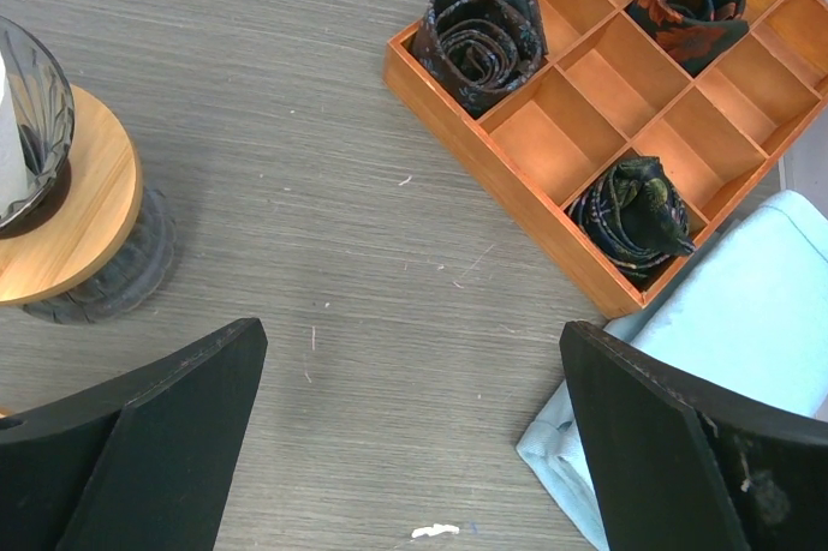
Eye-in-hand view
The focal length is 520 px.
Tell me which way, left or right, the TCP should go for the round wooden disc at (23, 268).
Left.
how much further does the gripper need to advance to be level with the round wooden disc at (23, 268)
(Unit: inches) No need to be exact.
Around 3 inches.
